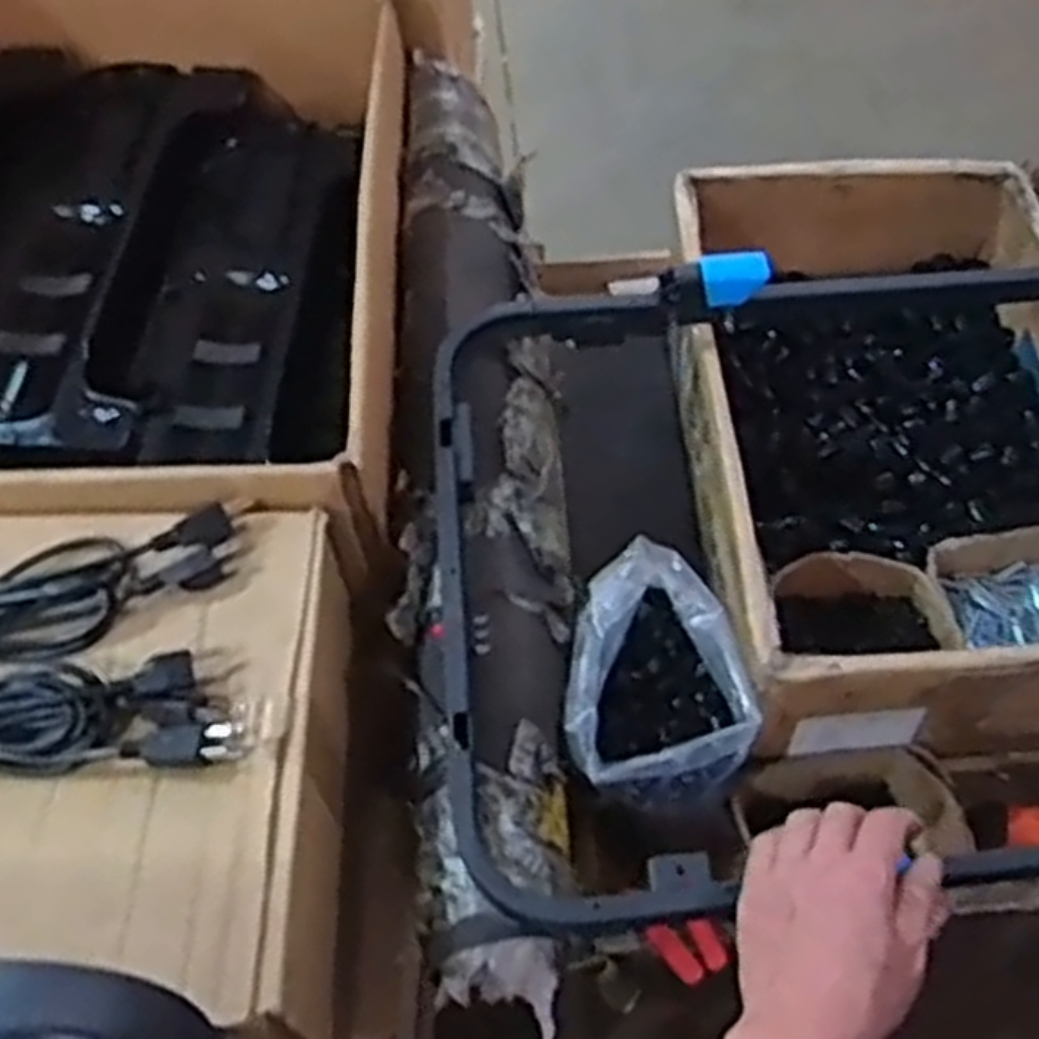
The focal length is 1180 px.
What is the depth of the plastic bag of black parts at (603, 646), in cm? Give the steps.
Endpoints: (647, 538), (649, 803)
True size ≈ 20.1 cm
Size in the image = √((649 - 647)² + (803 - 538)²) = 265 px
Depth = focal length × true size / size in the image = 1180 × 20.1 / 265 = 89.5 cm
